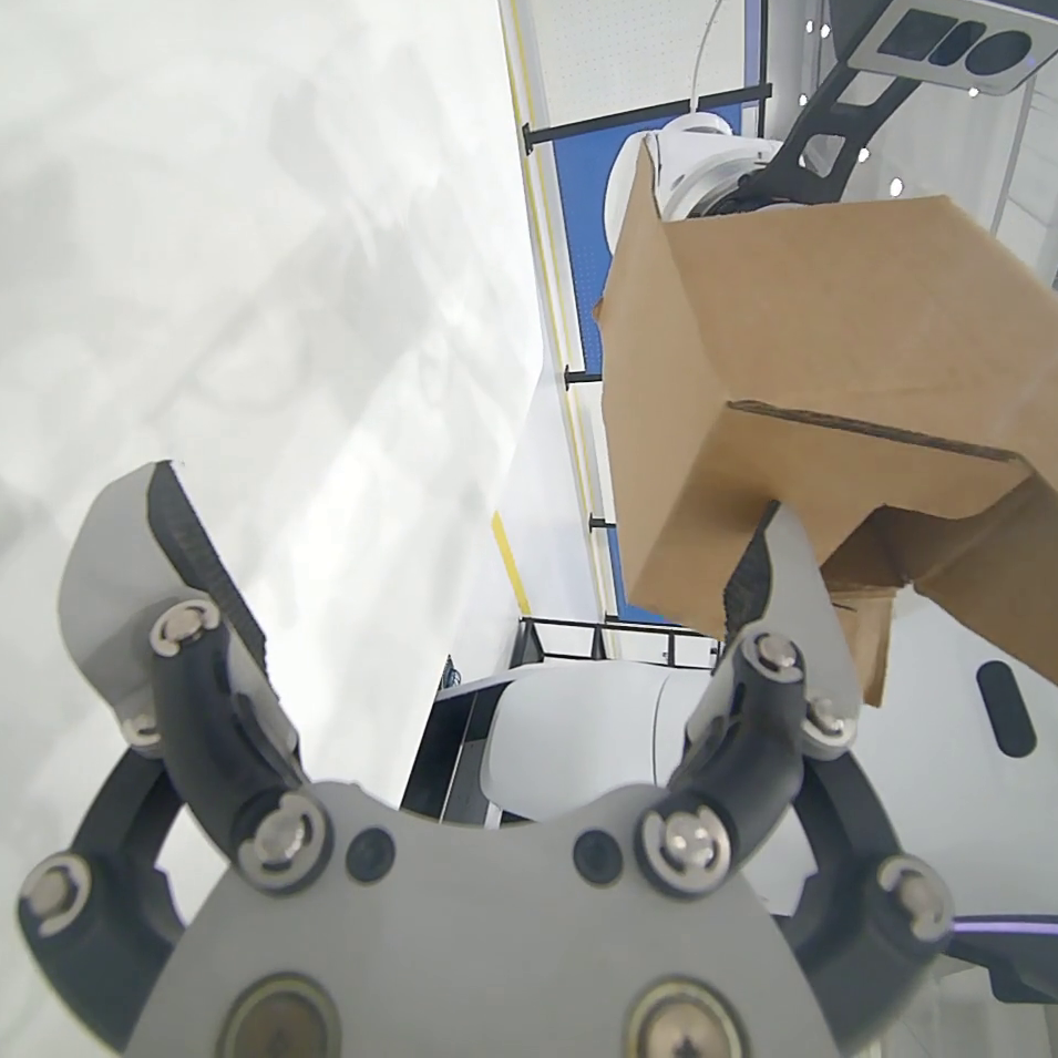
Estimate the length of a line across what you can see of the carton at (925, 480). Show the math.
Physical span: about 13.0 cm
Opposite edges: (868, 699), (990, 235)
Span in the image = sqrt((990 - 868)^2 + (699 - 235)^2) = 480 px
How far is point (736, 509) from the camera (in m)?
0.126
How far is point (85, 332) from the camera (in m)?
0.153
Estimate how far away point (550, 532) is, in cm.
319.0
